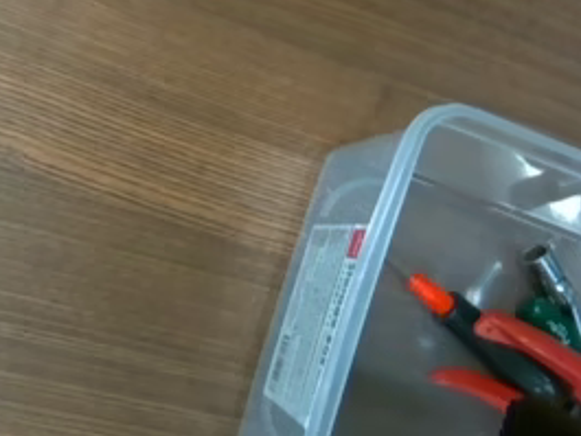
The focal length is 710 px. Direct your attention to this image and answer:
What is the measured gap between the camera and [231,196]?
0.350m

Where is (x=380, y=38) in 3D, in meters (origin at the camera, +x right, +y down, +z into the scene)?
(0.045, -0.093, 0.377)

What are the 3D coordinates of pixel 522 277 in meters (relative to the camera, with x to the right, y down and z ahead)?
(0.122, 0.031, 0.411)

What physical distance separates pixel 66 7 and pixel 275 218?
0.471ft

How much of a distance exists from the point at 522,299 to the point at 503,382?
0.158 ft

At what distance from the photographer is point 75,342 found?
12.78 inches

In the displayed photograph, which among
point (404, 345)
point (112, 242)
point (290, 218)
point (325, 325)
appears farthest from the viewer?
point (404, 345)

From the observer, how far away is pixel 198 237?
0.345 meters

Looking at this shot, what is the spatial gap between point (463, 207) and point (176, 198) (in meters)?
0.155

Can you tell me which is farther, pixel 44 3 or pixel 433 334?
pixel 433 334

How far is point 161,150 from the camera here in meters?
0.336

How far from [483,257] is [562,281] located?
1.65 inches

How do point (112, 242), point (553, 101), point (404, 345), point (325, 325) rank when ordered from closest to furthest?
1. point (325, 325)
2. point (112, 242)
3. point (404, 345)
4. point (553, 101)

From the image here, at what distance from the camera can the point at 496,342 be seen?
0.379 meters

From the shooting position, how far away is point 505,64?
404mm

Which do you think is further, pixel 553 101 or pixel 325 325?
pixel 553 101

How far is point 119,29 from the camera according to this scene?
1.074 feet

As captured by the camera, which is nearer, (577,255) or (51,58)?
(51,58)

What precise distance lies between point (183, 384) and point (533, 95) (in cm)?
24.4

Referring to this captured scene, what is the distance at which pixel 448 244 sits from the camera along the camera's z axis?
15.49 inches

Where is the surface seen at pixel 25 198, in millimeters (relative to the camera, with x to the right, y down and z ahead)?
(-122, -9, 314)

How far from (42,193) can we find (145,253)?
0.184 feet

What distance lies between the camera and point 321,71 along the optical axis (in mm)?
365
